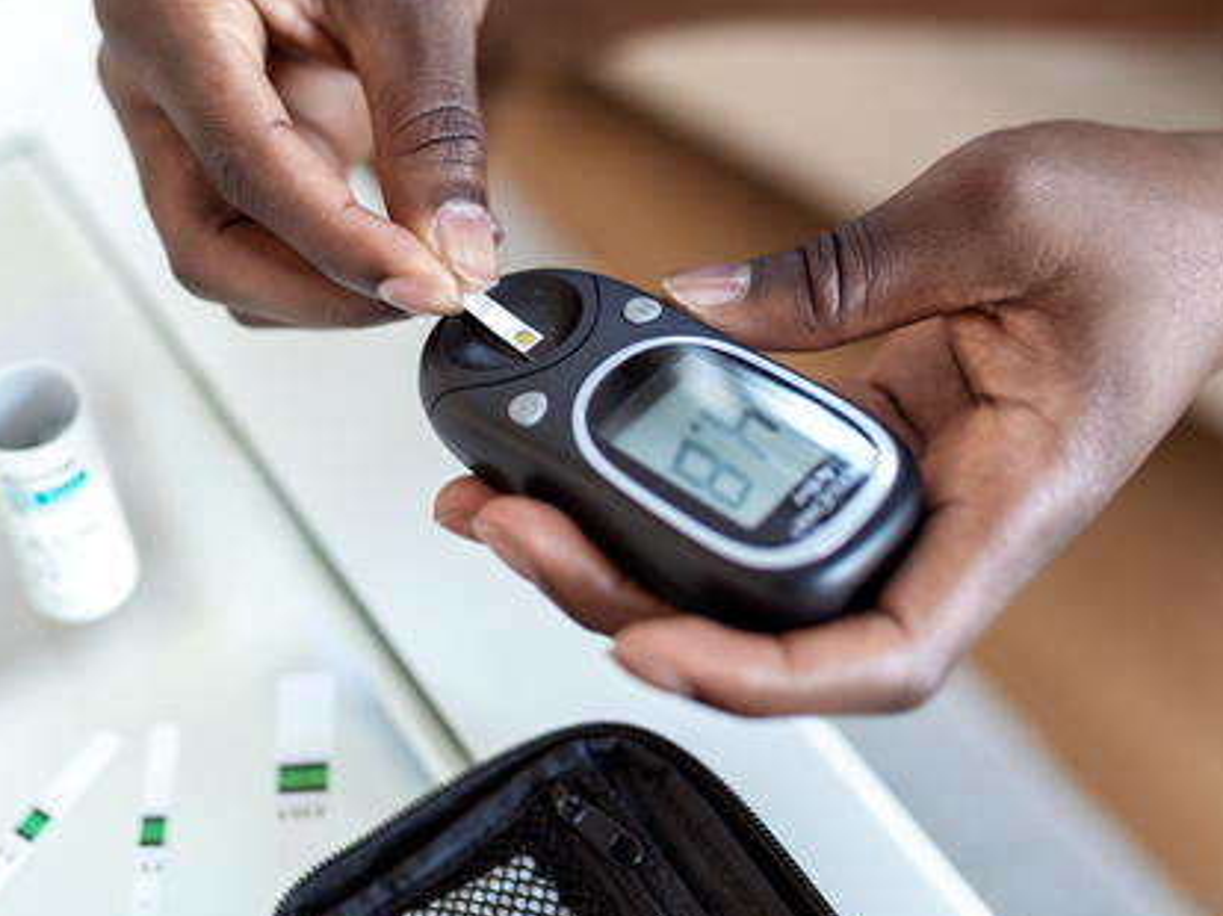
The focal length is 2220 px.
**Question:** What is the distance between the white plastic vial near x=51, y=489 and the digital glucose meter near x=675, y=450, measured point to point?
A: 3 in
B: 5 in
C: 10 in
**Answer:** B

**Question:** Estimate the real-world distance between the spot at x=290, y=583 and the spot at x=1041, y=208.
A: 1 in
B: 2 in
C: 7 in
D: 4 in
**Answer:** C

**Question:** Compute the depth of the white plastic vial near x=51, y=489 in camera coordinates.
A: 28 in
B: 46 in
C: 17 in
**Answer:** C

**Question:** How far does the spot at x=252, y=441 lie from the point of view of this shot?
A: 10 in
B: 19 in
C: 36 in
D: 70 in
**Answer:** B

**Question:** How far is the digital glucose meter near x=675, y=450 from where the picture was taken?
A: 27 in
B: 14 in
**Answer:** B

